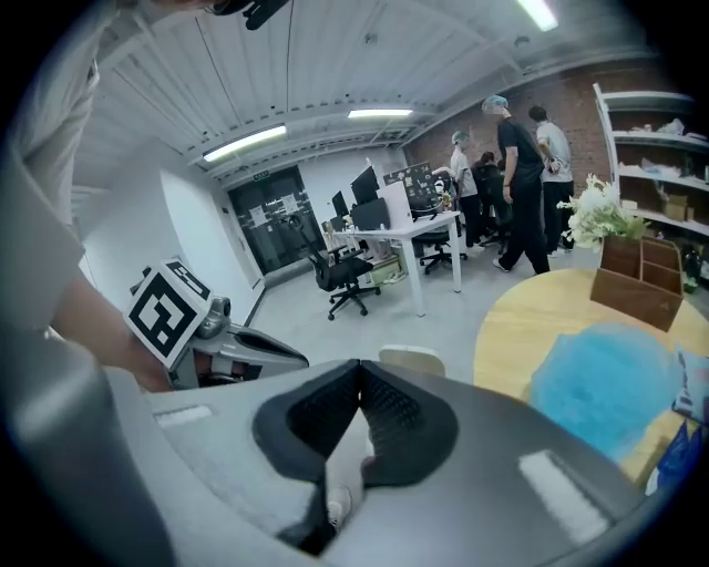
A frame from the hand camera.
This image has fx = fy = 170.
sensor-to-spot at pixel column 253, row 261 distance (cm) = 366
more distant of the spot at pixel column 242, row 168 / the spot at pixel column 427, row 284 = spot at pixel column 242, row 168
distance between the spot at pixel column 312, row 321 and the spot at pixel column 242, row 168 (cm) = 334
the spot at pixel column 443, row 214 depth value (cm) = 125
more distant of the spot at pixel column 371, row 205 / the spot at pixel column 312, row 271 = spot at pixel column 312, row 271
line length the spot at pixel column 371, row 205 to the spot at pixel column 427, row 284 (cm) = 108
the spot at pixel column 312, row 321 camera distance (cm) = 187
